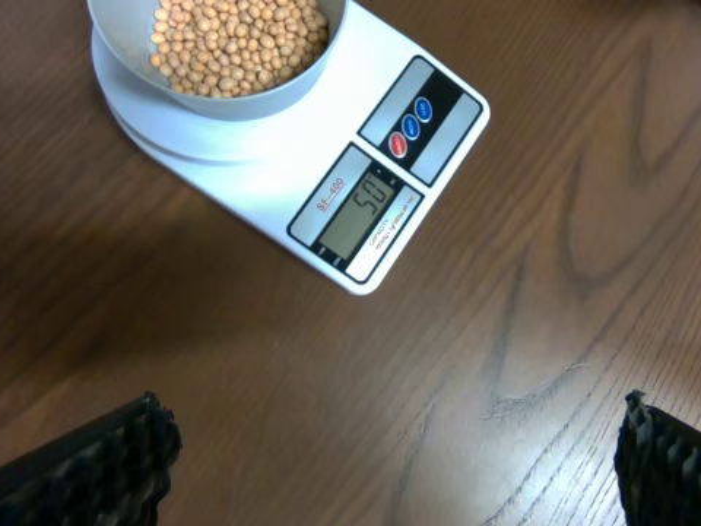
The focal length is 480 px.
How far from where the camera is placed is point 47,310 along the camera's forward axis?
28.5cm

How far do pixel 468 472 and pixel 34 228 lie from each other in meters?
0.290

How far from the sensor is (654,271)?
0.298m

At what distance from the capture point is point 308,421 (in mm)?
278

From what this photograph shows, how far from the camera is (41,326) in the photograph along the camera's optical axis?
28.3cm

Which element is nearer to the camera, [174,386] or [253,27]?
[253,27]

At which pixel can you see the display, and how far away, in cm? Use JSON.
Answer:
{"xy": [365, 208], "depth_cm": 28.1}

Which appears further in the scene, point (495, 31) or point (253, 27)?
point (495, 31)

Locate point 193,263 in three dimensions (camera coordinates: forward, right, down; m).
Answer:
(0.292, -0.092, 0.000)

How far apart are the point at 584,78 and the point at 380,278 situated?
209 millimetres

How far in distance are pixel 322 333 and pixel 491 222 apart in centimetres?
12.9

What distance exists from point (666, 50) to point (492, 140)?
16.0cm

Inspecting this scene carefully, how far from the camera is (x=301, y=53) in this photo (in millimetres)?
259

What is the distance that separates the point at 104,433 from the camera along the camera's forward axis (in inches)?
3.22

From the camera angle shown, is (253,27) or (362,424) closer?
(253,27)

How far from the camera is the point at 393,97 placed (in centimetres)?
29.0

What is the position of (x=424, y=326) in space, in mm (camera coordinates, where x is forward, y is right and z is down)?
(288, 46, 39)

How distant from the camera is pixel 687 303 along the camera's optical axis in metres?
0.295
